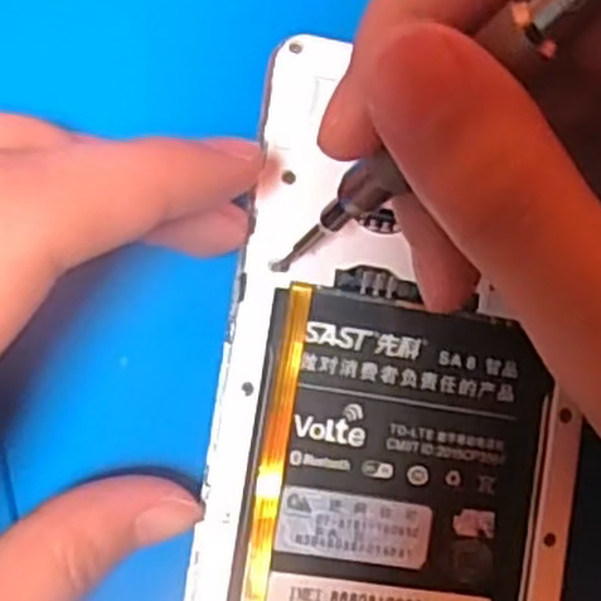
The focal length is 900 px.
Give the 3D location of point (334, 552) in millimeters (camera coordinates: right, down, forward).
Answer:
(6, 47, 165)

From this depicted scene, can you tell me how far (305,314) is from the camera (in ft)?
0.559

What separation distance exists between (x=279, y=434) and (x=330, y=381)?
0.014 m

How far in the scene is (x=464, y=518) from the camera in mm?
168

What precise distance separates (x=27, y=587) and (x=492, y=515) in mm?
84

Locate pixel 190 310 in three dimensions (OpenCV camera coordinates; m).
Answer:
(-0.020, 0.002, 0.172)

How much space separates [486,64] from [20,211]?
6.1 centimetres

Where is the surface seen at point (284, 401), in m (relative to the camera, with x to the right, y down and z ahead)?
(-0.003, 0.019, 0.166)

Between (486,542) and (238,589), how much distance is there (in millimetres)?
48

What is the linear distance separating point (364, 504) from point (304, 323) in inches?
1.42

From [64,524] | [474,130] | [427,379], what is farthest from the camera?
[427,379]

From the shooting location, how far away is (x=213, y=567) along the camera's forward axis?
0.525 ft

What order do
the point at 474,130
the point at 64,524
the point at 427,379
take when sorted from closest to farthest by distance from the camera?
1. the point at 474,130
2. the point at 64,524
3. the point at 427,379

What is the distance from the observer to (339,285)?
16.9cm

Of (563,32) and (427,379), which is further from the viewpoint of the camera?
(427,379)

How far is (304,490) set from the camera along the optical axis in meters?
0.166

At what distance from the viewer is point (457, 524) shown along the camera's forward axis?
16.8 centimetres

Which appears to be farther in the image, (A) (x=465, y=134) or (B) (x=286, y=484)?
(B) (x=286, y=484)

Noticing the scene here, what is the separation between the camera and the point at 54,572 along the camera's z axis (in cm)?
14.5

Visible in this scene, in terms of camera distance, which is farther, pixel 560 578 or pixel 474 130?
pixel 560 578

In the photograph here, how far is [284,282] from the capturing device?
0.167 meters

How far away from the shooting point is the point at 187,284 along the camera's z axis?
0.172 metres

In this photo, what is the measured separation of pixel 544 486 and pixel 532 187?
0.247 ft
